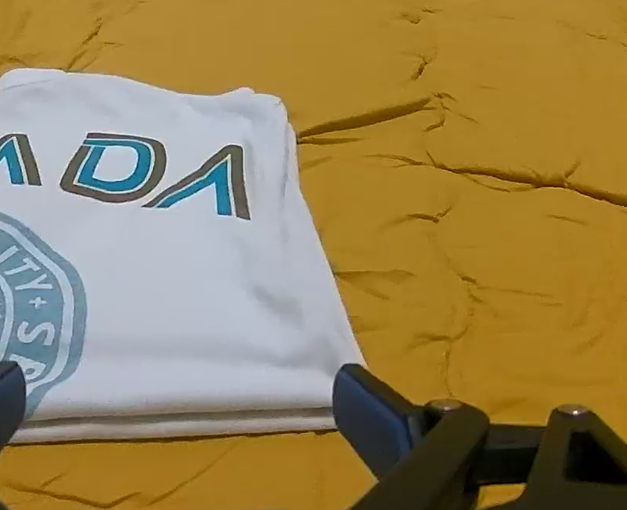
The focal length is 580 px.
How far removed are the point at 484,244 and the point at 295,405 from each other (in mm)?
194

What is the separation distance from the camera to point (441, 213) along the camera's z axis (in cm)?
41.1

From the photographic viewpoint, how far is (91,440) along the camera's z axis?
0.25 metres

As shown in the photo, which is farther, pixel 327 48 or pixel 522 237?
pixel 327 48

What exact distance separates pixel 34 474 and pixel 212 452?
0.08 m

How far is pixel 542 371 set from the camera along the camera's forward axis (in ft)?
1.06

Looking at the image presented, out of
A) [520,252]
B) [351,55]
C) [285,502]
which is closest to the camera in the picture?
[285,502]

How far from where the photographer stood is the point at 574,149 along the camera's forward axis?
0.49 m

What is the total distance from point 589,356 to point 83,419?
0.29 m

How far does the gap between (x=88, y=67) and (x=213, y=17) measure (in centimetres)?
16.7

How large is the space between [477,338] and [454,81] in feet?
1.01

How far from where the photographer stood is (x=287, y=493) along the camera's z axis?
0.25 meters

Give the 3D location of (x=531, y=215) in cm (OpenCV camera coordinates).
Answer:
(16.7, -2.8, 42.2)

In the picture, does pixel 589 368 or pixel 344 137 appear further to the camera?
pixel 344 137

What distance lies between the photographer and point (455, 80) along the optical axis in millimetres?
552

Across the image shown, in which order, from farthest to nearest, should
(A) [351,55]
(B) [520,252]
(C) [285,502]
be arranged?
(A) [351,55] → (B) [520,252] → (C) [285,502]

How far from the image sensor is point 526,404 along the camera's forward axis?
0.30 metres

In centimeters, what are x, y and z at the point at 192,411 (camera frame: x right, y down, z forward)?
(-5.4, 7.2, 25.8)

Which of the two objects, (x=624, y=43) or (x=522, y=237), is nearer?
(x=522, y=237)

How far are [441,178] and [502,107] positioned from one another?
0.15 metres

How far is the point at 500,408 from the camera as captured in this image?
30.3cm

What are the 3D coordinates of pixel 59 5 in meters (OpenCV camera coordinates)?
(-0.295, -0.302, 0.608)

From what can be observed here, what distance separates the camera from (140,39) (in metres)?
0.56
